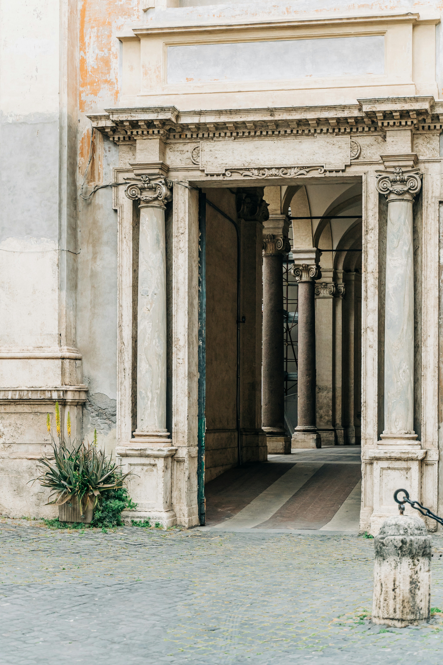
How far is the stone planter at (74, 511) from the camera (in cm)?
968.0
